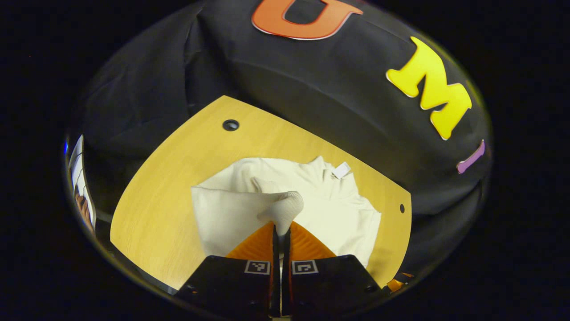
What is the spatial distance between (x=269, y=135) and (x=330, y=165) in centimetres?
22.2

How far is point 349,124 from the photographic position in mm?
411

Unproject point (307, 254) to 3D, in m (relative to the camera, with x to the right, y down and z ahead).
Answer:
(0.016, 0.071, 0.080)

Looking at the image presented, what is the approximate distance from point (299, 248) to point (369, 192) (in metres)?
0.453

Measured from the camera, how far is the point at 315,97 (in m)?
0.377

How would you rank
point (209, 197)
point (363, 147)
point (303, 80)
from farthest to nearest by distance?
point (363, 147) > point (303, 80) > point (209, 197)

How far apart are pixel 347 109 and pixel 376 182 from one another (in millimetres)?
343

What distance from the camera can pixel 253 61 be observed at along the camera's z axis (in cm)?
31.8

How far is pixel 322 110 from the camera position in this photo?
1.336 ft

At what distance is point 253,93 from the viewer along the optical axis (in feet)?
1.418

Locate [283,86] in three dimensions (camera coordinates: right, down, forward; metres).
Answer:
(-0.002, -0.269, 0.377)

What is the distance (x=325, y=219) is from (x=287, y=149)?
255mm

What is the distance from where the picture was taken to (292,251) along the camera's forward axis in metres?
0.085

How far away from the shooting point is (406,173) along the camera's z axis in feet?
1.538

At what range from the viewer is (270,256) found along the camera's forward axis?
78 mm

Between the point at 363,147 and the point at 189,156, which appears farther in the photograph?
the point at 363,147

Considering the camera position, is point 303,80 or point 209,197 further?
point 303,80

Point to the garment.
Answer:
(338, 209)
